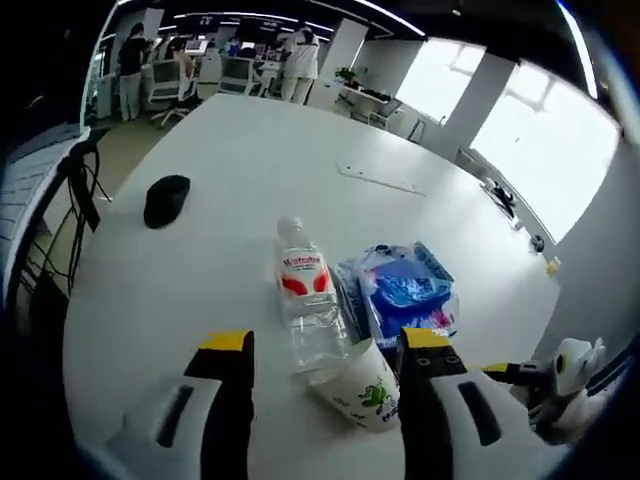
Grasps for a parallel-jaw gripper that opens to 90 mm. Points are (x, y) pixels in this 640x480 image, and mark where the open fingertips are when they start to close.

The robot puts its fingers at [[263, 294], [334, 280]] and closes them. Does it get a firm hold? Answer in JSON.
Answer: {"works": true}

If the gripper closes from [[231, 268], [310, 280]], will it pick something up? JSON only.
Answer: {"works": false, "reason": "finger_hits_object"}

